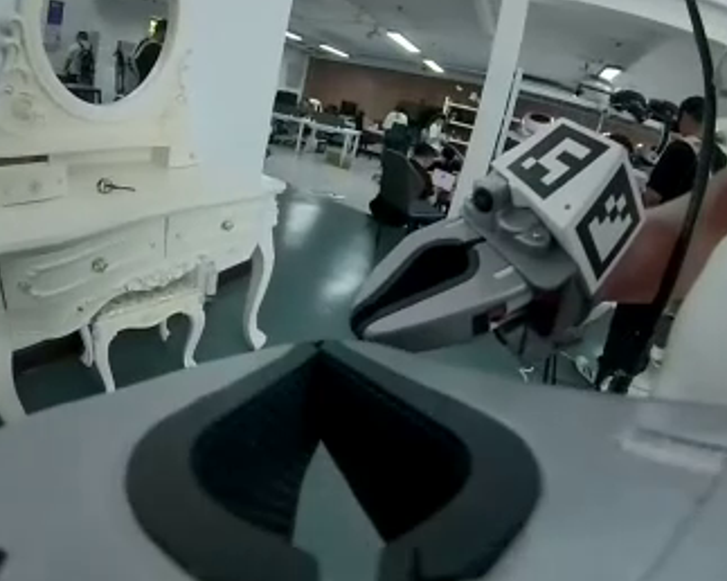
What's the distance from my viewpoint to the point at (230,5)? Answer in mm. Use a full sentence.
From where the picture was taken, the point at (230,5) is about 1038 mm away.

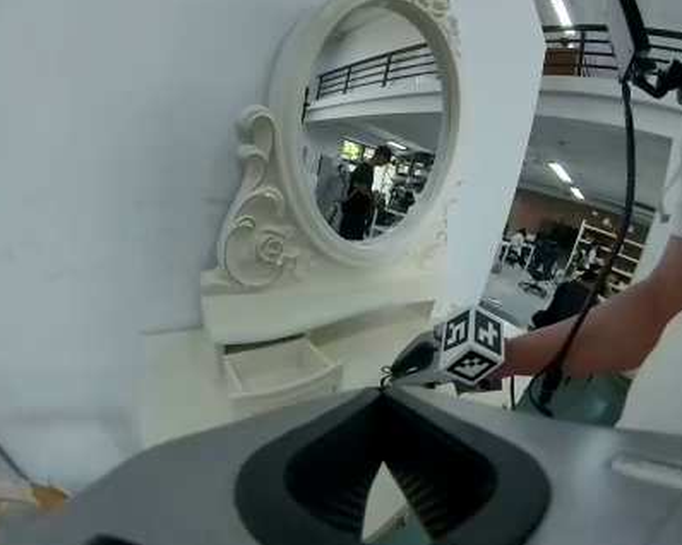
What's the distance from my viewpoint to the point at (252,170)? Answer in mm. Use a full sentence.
From where the picture was taken, the point at (252,170) is about 412 mm away.

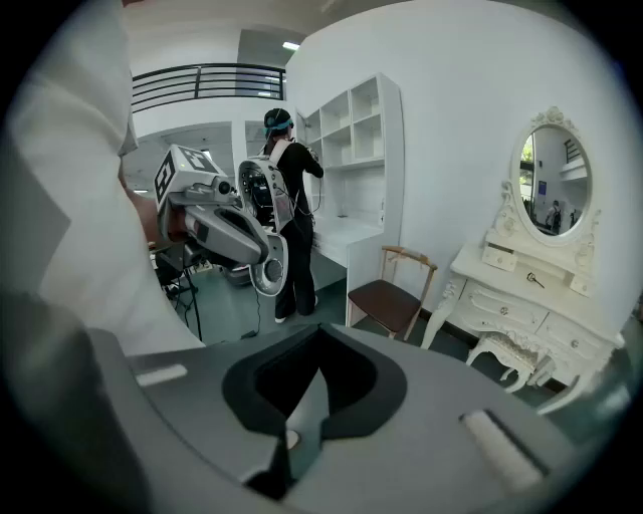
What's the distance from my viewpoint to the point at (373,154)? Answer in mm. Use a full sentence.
From where the picture was taken, the point at (373,154) is about 1176 mm away.

